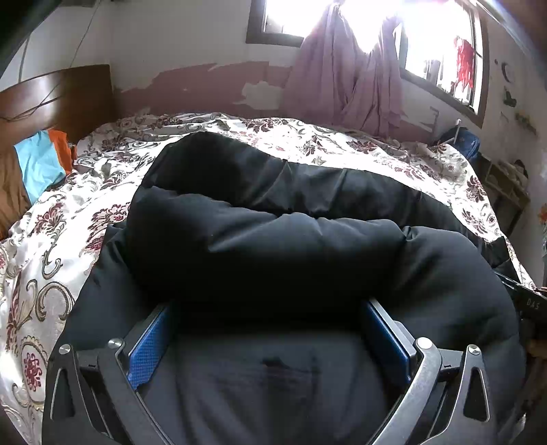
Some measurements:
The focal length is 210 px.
Do you think the spot at (x=96, y=183) or the spot at (x=207, y=116) is closer to the camera? Tell me briefly.

I'd say the spot at (x=96, y=183).

What depth would a depth sensor at the camera report for the pink curtain seen at (x=345, y=79)? Tell me briefly.

About 30.8 inches from the camera.

Which is closer: the spot at (x=218, y=176), the spot at (x=245, y=361)? Tell me briefly.

The spot at (x=245, y=361) is closest.

Please estimate how far the pink curtain seen at (x=345, y=79) lies from the spot at (x=218, y=176). Tell me briefly.

About 42.8 inches apart.

Please report the distance between the lens and the spot at (x=321, y=307). Tell me briefly.

3.9 inches from the camera.

